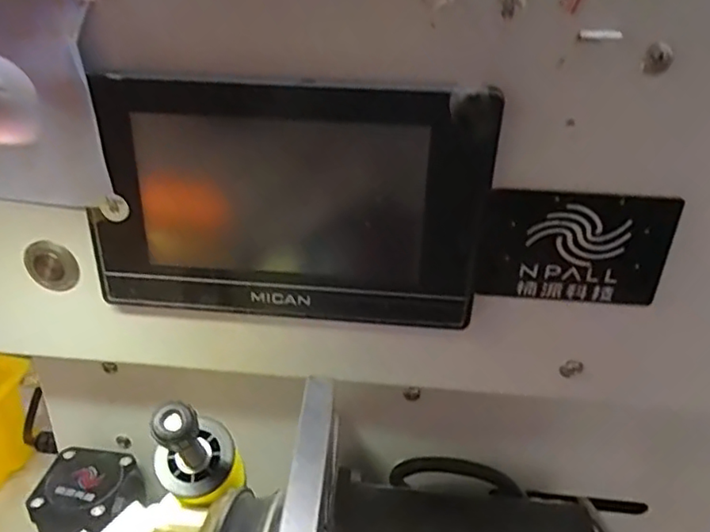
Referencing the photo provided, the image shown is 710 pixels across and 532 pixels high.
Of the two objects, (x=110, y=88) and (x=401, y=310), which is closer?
(x=110, y=88)

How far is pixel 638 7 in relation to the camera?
0.172 m

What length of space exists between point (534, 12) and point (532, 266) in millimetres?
80

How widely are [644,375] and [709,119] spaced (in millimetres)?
98

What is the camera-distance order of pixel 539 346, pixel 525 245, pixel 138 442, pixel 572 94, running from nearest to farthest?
1. pixel 572 94
2. pixel 525 245
3. pixel 539 346
4. pixel 138 442

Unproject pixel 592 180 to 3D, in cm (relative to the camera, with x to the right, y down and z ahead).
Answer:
(7.4, -2.7, 19.4)

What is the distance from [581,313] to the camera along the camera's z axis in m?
0.219

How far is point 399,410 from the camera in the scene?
30.1cm

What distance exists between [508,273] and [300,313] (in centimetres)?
7.5

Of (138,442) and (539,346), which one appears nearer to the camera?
(539,346)

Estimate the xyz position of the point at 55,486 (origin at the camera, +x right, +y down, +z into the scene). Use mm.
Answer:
(-146, 108, 287)

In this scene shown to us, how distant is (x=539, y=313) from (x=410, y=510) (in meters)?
0.115

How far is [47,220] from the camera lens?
21.4 centimetres

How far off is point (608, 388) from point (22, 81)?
0.220 m

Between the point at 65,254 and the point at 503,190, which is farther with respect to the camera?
the point at 65,254

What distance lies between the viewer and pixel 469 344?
0.226 meters

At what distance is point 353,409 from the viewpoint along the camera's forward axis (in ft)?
0.959

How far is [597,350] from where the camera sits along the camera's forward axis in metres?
0.228

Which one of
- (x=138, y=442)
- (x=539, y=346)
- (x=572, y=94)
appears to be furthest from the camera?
(x=138, y=442)

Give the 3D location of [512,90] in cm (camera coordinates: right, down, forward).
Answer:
(4.6, -5.2, 18.2)

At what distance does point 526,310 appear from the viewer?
0.218 metres

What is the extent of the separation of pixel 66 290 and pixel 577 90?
0.636 feet

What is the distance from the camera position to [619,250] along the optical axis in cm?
20.5
